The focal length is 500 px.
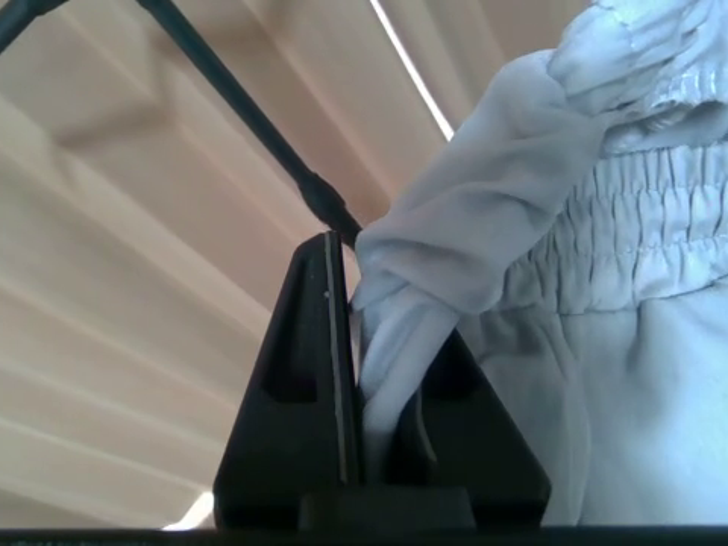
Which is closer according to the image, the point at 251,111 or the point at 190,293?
the point at 251,111

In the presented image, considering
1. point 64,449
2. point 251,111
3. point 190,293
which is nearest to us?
point 251,111

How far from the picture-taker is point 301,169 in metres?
0.50

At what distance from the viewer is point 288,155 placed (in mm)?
491

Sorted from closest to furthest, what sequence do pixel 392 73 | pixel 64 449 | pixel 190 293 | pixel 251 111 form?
1. pixel 251 111
2. pixel 392 73
3. pixel 190 293
4. pixel 64 449

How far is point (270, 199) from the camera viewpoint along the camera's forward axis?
2.487 ft

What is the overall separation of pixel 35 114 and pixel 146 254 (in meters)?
0.26

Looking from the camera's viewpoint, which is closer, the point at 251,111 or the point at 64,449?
the point at 251,111

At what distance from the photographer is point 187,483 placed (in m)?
1.30

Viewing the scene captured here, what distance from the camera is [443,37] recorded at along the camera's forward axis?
24.43 inches

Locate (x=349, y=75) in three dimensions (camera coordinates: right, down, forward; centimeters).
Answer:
(-1.9, -25.8, 65.1)

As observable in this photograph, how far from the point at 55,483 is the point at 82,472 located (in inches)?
3.07

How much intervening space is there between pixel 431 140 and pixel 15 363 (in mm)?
794

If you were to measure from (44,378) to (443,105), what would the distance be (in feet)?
2.72

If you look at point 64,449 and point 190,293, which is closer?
point 190,293

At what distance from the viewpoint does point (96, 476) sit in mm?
1153

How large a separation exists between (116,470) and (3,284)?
0.66 m

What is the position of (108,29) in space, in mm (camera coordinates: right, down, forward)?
(-300, -287, 557)

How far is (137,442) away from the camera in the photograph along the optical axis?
3.570ft

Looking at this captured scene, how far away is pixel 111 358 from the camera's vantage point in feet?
2.85

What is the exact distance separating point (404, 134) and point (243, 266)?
329 mm

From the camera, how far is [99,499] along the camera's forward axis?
1248 mm

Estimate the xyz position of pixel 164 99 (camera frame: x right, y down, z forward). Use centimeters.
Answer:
(-25.9, -22.6, 62.5)
